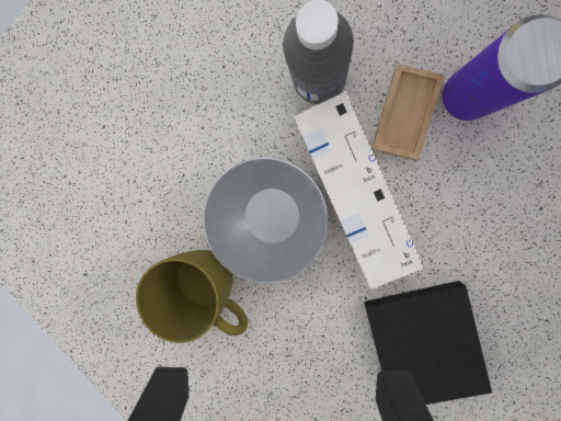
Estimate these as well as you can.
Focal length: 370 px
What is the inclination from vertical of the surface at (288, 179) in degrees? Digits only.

37

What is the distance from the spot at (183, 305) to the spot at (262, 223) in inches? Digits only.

5.2

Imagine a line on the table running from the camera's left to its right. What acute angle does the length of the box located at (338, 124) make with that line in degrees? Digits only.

66

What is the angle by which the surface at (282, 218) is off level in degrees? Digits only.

0

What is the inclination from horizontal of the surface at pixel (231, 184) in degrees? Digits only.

61

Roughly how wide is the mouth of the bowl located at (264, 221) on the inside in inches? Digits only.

4.8

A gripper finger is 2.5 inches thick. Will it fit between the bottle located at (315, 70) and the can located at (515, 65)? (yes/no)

yes

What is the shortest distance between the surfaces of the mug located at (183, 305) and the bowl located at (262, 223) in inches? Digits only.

0.3

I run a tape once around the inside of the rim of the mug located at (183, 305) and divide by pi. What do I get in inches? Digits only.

3.1

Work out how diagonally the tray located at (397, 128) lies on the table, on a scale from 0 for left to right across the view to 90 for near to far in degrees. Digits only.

75

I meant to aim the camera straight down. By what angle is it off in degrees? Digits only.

8

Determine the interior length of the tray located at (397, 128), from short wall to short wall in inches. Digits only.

3.0

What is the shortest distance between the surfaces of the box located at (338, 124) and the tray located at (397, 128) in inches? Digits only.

0.3

